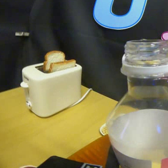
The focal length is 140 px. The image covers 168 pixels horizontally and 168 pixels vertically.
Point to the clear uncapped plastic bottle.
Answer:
[150, 120]

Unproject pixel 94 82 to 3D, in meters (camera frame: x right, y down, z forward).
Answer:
(0.057, -0.009, 0.765)

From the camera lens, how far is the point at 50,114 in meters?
0.491

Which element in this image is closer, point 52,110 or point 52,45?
point 52,110

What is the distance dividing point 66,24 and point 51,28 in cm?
15.4

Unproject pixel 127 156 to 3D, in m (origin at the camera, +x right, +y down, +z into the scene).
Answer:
(0.023, 0.058, 0.085)

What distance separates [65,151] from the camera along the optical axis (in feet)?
1.134

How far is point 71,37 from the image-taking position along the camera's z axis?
79.3 centimetres

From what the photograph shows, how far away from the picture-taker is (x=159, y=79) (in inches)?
2.97

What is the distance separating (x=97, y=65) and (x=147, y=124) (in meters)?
0.665

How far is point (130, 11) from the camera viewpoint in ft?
1.802

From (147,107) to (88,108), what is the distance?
49.2cm

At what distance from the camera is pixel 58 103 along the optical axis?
0.508 m

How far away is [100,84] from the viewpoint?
744 mm

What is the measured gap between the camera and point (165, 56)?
0.072 m

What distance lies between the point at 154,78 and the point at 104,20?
0.665 m

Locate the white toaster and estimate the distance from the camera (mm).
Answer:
(51, 87), 460 mm

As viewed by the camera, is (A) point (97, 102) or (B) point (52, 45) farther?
(B) point (52, 45)

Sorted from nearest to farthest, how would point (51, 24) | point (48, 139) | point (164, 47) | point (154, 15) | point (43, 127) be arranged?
1. point (164, 47)
2. point (48, 139)
3. point (43, 127)
4. point (154, 15)
5. point (51, 24)
